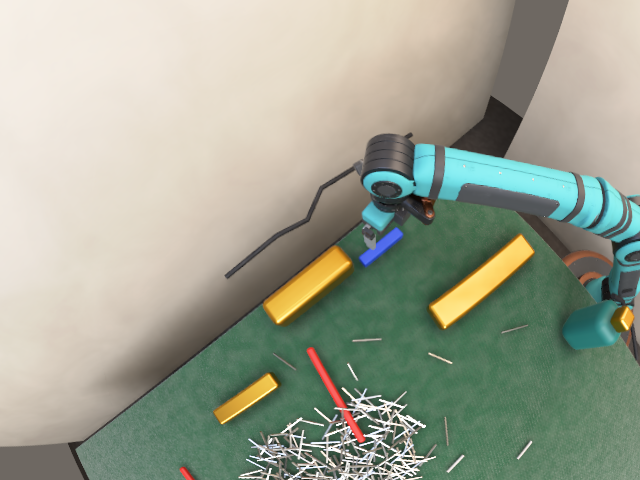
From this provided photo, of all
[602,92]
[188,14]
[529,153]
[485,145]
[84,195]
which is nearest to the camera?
[188,14]

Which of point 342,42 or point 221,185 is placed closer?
point 342,42

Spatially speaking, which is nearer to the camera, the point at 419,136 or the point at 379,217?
the point at 379,217

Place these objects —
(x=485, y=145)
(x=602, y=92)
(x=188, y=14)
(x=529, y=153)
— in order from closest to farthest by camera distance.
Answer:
(x=188, y=14), (x=602, y=92), (x=529, y=153), (x=485, y=145)

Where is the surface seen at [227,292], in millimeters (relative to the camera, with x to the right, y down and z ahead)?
(-423, 240, 1281)

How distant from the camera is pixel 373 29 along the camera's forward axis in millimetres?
690

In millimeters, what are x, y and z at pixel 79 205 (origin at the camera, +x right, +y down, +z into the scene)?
(-561, -81, 520)

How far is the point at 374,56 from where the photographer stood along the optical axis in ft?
2.558

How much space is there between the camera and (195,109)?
1.888ft

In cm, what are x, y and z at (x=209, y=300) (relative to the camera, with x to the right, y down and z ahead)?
(-49.3, 27.0, 122.6)

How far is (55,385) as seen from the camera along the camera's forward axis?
2.708 feet

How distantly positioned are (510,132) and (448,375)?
185.4cm

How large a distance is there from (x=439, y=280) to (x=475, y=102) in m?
1.377

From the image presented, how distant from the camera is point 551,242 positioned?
1.379 meters

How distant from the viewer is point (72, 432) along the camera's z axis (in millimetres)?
1205

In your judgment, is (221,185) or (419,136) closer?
(221,185)

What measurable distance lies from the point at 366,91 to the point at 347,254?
0.547m

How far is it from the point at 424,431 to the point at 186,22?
106.2cm

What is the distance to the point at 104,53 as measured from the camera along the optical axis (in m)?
0.348

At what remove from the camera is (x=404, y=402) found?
0.647 metres

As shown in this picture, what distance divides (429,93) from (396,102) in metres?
0.234

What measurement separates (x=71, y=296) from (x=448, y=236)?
45.23 inches

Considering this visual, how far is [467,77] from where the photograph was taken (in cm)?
121.6
